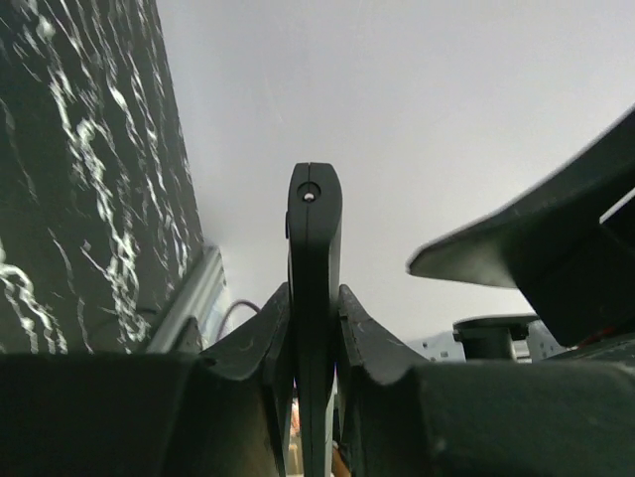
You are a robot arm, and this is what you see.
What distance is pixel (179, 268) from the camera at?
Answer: 0.525 metres
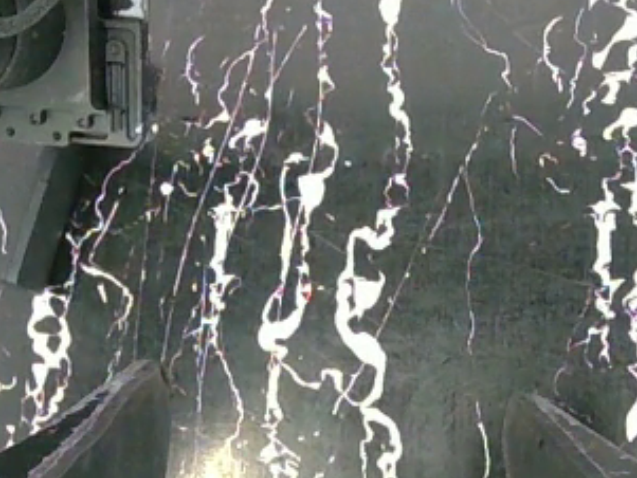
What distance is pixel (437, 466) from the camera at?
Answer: 0.379 metres
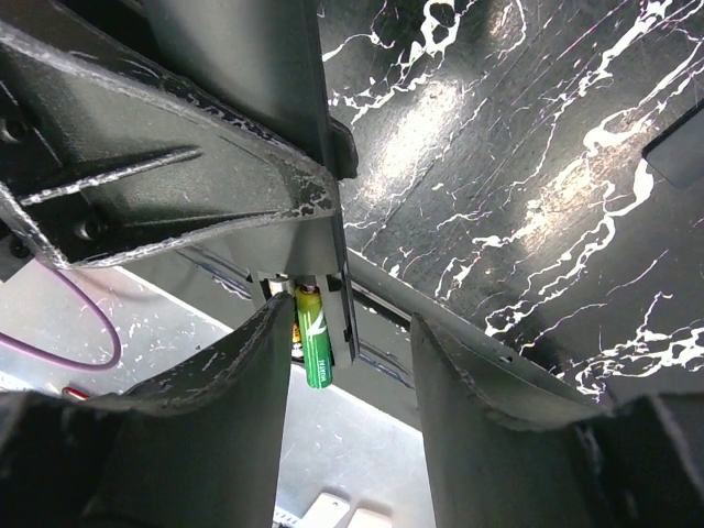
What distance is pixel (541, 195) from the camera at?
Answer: 0.307 metres
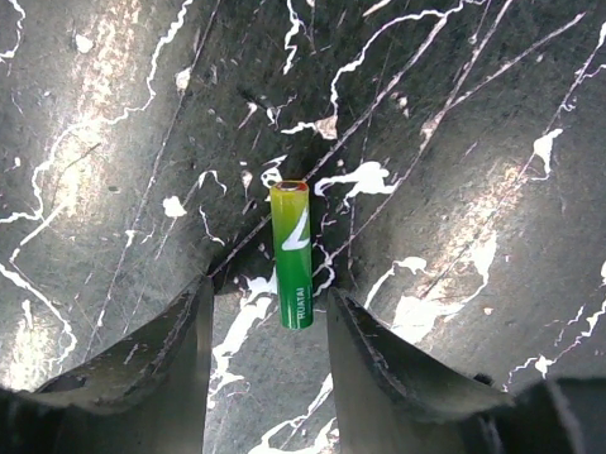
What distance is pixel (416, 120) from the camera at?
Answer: 0.131 metres
